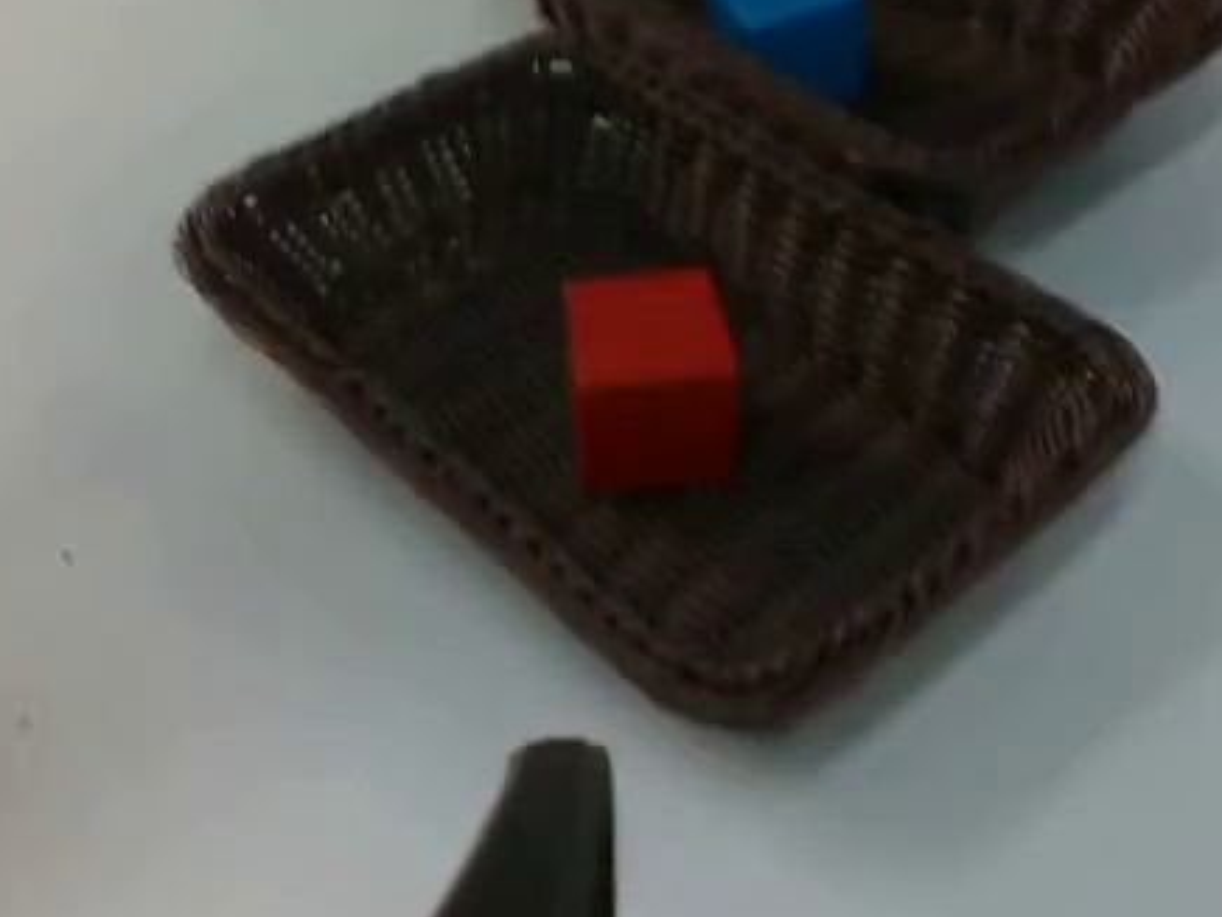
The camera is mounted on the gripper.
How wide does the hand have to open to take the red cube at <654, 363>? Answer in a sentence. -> Edge to edge, the red cube at <654, 363> spans 4.9 centimeters.
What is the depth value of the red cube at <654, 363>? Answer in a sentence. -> The range from the camera to the red cube at <654, 363> is 51.8 centimeters.
